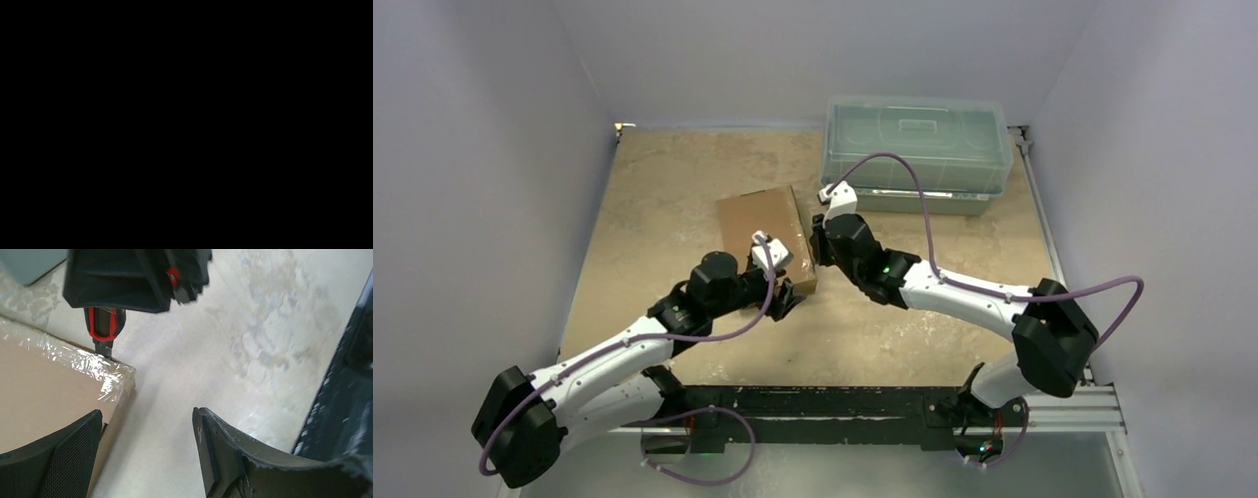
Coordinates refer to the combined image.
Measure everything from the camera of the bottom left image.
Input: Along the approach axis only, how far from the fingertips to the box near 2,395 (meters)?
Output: 0.050 m.
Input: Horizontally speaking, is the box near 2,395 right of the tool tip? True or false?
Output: False.
